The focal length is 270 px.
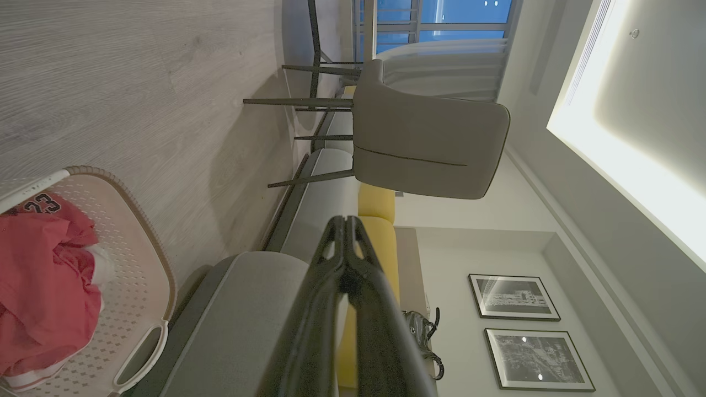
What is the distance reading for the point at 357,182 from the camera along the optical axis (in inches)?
67.71

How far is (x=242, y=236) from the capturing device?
0.987 m

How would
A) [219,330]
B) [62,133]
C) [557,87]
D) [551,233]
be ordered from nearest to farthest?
[62,133] < [219,330] < [551,233] < [557,87]

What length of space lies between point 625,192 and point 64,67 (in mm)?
3066

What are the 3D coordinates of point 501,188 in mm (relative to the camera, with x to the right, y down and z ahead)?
(1757, 9, 3131)

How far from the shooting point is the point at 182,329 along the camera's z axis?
1.844 ft

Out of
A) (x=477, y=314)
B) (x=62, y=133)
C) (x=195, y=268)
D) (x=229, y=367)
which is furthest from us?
(x=477, y=314)

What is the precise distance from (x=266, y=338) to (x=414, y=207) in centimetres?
247.1

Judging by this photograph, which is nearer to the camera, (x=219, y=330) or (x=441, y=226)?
(x=219, y=330)

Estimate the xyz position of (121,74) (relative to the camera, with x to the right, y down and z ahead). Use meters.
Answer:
(-0.440, -0.218, 0.499)

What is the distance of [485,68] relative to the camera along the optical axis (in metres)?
2.963

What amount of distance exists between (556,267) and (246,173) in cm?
293.0

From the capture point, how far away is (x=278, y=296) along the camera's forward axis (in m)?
0.635

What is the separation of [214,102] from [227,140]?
0.125 metres

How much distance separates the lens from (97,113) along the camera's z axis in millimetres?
456

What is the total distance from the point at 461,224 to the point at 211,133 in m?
2.487

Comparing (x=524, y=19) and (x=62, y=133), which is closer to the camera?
(x=62, y=133)

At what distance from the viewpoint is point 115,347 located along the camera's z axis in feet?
1.263

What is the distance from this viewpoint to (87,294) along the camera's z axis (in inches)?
15.35

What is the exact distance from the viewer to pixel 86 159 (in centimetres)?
44.2

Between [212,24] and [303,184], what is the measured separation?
32.10 inches

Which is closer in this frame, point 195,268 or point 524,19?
point 195,268

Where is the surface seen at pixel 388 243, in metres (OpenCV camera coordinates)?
(0.283, 0.421, 2.045)
